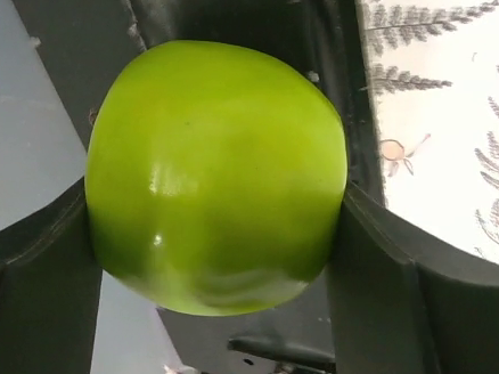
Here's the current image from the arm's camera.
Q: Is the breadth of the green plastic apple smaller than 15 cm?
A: Yep
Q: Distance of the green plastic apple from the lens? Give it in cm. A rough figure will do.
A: 10 cm
